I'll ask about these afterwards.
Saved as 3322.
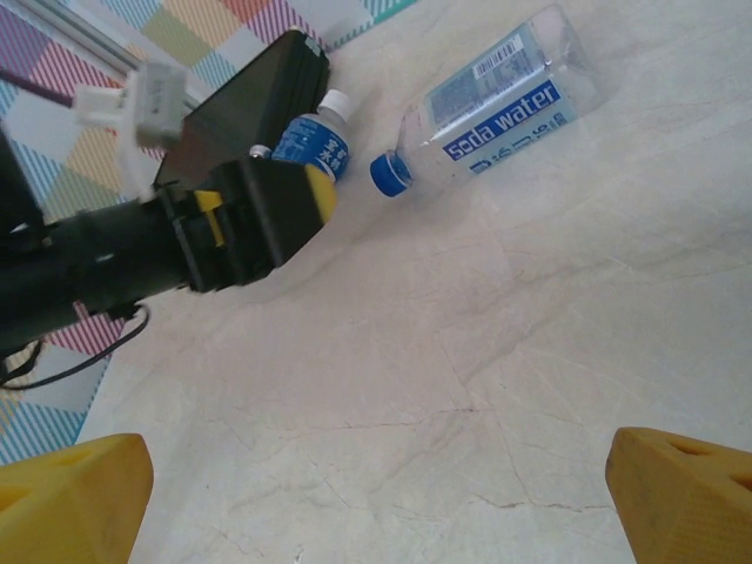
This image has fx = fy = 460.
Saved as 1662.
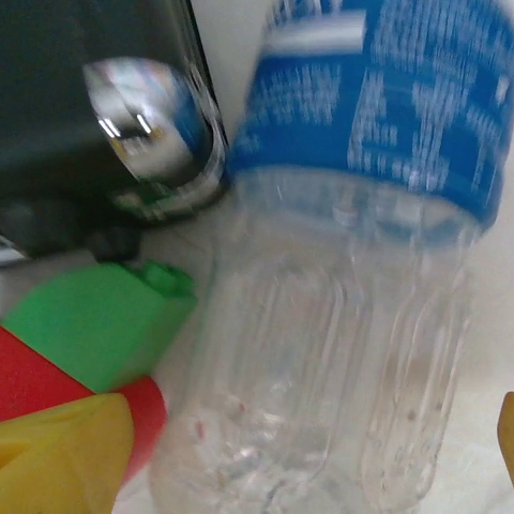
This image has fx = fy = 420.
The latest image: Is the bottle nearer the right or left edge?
Right

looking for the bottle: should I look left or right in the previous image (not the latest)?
Right

